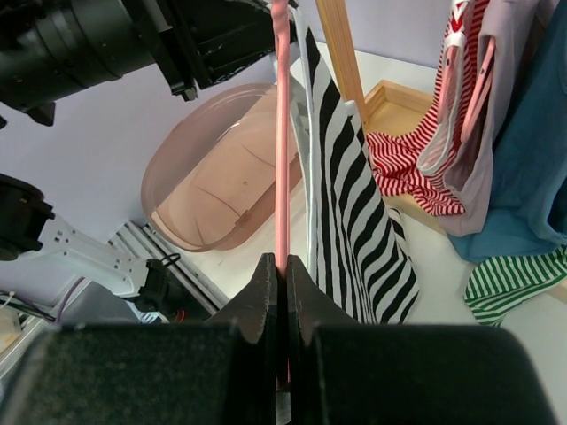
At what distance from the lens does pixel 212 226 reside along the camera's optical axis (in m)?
0.79

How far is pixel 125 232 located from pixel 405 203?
2.288 ft

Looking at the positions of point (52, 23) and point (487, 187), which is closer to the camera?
point (52, 23)

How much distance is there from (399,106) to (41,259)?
739mm

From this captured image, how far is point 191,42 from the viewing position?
222 mm

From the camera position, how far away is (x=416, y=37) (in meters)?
0.78

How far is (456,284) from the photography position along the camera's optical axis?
565 millimetres

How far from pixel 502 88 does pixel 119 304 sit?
0.82m

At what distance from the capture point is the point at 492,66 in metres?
0.28

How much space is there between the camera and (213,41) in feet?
0.76

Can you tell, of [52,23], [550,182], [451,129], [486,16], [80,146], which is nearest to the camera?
[52,23]

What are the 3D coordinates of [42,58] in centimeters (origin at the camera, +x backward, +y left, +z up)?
(-20.9, 14.8, 9.6)

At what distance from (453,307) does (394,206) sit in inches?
8.20

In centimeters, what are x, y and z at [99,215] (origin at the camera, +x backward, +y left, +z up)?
(-85.3, 46.4, 0.2)

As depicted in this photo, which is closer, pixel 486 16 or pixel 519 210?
pixel 486 16

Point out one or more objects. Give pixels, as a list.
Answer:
- striped cloth [354,204]

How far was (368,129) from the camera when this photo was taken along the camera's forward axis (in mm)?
783

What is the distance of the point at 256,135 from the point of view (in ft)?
2.97
